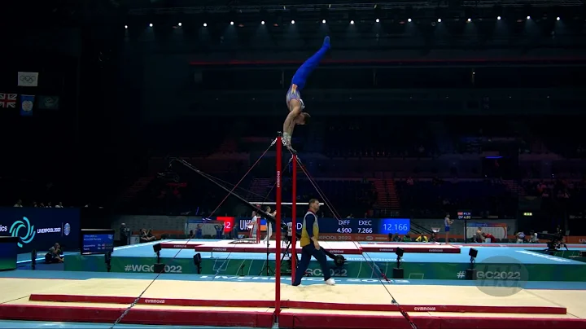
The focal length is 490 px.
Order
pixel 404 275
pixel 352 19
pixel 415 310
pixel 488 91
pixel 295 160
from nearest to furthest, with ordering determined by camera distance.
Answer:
pixel 415 310 → pixel 295 160 → pixel 404 275 → pixel 352 19 → pixel 488 91

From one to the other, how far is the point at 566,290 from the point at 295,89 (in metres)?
5.69

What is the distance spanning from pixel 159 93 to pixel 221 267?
64.1 feet

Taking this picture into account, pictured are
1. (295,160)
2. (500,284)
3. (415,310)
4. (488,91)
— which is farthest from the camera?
(488,91)

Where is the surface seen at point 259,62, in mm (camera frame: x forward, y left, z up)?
(28203, 1928, 5831)

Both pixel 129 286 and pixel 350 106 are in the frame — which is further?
pixel 350 106

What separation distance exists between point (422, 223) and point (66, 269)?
668 inches

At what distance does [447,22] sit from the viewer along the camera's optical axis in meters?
24.0

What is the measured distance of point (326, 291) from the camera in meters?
7.44

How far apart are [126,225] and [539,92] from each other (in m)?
24.8

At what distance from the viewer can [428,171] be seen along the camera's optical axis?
30.5 m

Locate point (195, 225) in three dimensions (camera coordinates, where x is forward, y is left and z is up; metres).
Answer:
(22.48, 4.43, -2.76)

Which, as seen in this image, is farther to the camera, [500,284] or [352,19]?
[352,19]

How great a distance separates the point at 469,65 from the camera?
27.8 m

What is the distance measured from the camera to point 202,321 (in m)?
6.17

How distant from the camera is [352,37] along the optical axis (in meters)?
26.0

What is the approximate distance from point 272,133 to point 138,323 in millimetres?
26171

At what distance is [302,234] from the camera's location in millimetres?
8164

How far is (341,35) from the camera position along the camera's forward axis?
26000 millimetres

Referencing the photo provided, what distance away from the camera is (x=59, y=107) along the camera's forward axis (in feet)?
66.0

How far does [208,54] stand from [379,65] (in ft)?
32.3

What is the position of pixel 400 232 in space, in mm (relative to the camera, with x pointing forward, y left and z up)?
(20875, -4557, -2872)

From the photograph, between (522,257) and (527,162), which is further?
(527,162)
